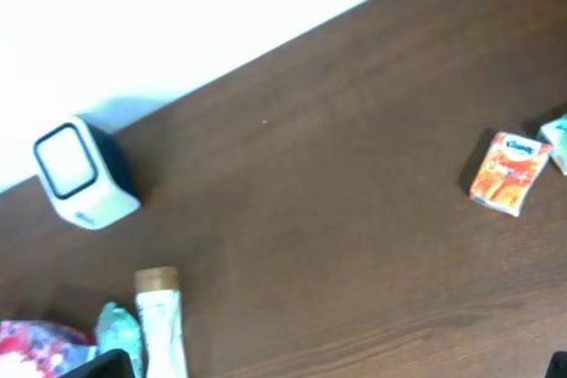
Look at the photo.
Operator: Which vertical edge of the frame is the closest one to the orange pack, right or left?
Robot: right
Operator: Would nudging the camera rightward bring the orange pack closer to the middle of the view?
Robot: yes
